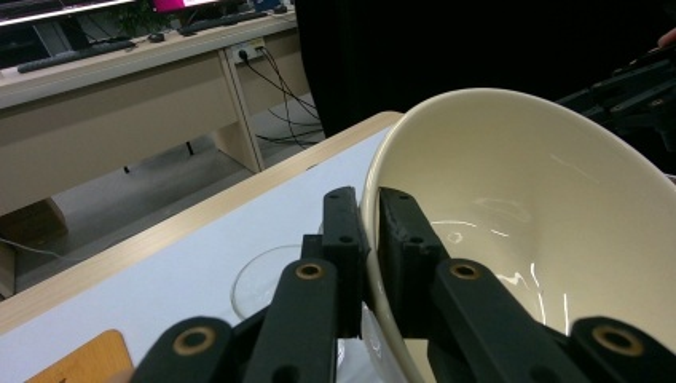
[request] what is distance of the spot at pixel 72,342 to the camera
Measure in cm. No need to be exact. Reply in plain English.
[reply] In camera coordinates, the spot at pixel 72,342 has a depth of 33 cm.
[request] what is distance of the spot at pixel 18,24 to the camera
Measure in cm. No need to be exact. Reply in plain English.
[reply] In camera coordinates, the spot at pixel 18,24 has a depth of 141 cm.
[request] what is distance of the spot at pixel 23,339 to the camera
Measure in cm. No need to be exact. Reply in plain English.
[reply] In camera coordinates, the spot at pixel 23,339 has a depth of 34 cm.
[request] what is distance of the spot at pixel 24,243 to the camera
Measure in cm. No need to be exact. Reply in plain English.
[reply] In camera coordinates, the spot at pixel 24,243 has a depth of 165 cm.
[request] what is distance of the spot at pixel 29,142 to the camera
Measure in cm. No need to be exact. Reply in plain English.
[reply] In camera coordinates, the spot at pixel 29,142 has a depth of 125 cm.
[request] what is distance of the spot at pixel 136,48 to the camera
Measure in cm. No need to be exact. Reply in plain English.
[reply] In camera coordinates, the spot at pixel 136,48 has a depth of 145 cm.
